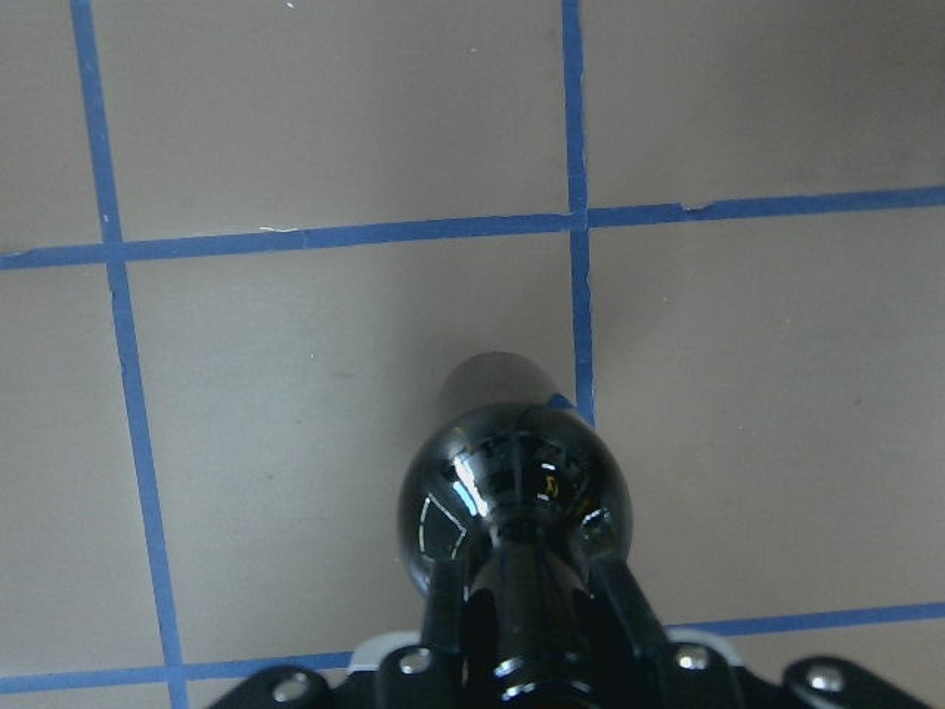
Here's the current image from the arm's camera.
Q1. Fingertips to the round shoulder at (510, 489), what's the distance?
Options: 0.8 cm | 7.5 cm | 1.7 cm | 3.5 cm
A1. 3.5 cm

